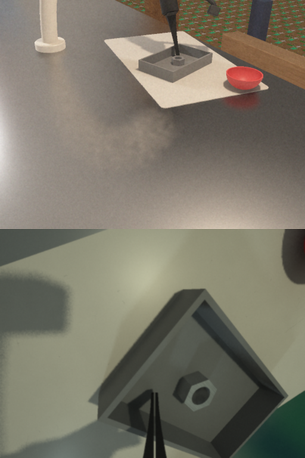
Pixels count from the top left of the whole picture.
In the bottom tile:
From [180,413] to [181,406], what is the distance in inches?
0.40

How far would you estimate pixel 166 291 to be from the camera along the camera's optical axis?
0.387 ft

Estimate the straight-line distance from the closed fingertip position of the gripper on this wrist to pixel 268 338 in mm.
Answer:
153

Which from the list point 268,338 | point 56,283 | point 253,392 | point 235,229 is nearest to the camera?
point 56,283

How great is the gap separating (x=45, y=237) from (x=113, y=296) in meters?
0.050

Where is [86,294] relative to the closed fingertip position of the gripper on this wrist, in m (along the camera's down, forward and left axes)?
(-0.083, -0.035, 0.049)

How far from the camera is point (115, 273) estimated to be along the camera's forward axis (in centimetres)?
10.3

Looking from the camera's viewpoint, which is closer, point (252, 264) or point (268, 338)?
point (252, 264)

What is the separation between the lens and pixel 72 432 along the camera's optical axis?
13.4 centimetres

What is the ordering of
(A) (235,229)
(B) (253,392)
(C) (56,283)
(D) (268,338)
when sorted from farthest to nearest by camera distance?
(B) (253,392), (D) (268,338), (A) (235,229), (C) (56,283)

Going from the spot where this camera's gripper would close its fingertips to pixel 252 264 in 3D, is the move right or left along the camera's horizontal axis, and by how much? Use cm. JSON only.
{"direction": "right", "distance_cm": 9.2}

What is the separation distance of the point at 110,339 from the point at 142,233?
0.080 m

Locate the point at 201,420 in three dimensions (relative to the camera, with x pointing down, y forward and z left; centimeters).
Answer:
(9.6, 18.0, -6.1)

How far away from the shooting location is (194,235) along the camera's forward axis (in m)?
0.111

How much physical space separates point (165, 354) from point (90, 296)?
0.254 ft

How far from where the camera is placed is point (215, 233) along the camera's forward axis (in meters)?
0.115

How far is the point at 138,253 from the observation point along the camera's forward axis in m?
0.103

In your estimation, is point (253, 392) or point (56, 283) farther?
point (253, 392)

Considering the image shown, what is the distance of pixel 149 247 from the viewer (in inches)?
4.10

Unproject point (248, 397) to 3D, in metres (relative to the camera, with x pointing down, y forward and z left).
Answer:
(0.073, 0.196, -0.130)

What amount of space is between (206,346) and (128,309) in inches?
3.35

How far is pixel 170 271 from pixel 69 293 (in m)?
0.076

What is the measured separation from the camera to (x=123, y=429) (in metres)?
0.112

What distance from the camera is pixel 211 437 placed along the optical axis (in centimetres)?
19.8

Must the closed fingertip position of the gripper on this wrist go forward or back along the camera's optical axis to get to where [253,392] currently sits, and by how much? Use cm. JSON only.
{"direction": "forward", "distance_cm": 5.9}

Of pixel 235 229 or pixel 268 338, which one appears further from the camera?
pixel 268 338

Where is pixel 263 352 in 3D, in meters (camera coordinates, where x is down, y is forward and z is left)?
(0.011, 0.180, -0.138)
